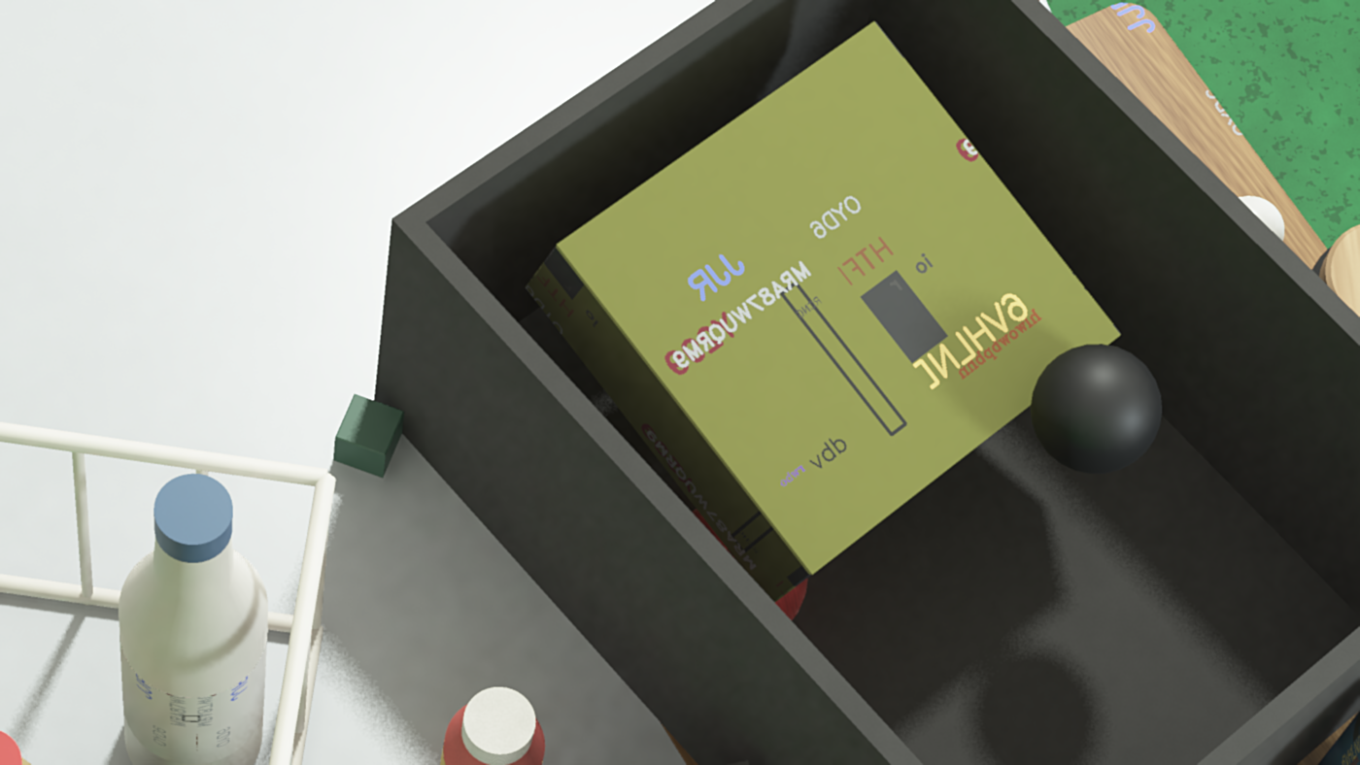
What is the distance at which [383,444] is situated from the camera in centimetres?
158.7

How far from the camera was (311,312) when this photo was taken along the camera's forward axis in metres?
1.641

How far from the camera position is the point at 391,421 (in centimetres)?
159.2

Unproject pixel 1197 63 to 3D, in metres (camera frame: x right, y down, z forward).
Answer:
(0.368, -0.227, 2.500)

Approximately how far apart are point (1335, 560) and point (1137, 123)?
0.234 m

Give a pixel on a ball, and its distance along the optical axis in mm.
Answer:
(1096,409), 1482 mm

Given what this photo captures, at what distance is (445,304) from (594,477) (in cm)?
9.8

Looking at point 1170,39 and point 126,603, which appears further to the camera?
point 1170,39

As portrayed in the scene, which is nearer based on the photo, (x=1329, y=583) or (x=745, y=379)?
(x=745, y=379)

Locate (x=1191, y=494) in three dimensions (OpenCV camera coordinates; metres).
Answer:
(0.240, 0.053, 1.649)

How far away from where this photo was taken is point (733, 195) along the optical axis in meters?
1.515

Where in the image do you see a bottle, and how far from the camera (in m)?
(193,636), 1.388 m

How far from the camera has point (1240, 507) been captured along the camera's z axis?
64.94 inches

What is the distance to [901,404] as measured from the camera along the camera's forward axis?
4.949 ft

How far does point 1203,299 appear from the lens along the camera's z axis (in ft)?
5.183

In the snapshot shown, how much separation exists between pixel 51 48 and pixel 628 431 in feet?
1.113

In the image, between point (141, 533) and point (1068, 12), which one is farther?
point (1068, 12)

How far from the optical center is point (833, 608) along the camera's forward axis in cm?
160.0

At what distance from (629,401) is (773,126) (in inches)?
5.33
